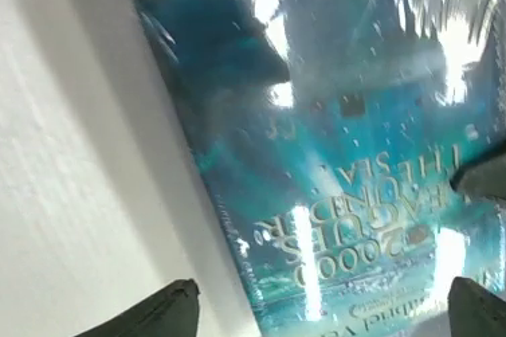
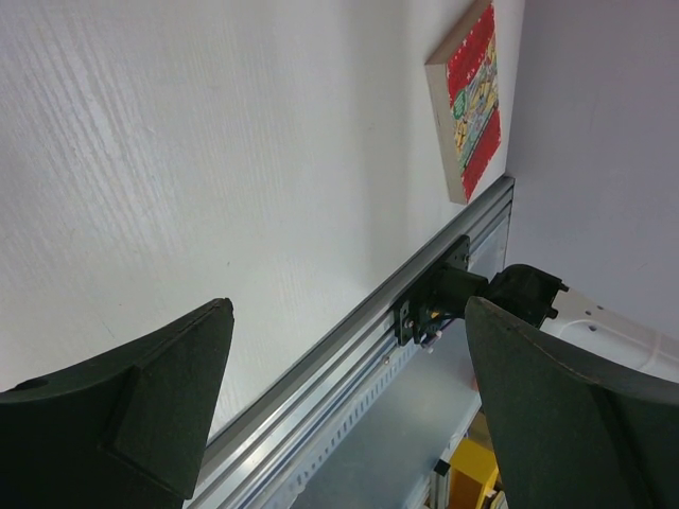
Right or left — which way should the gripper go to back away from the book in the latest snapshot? left
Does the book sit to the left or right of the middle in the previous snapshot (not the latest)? right
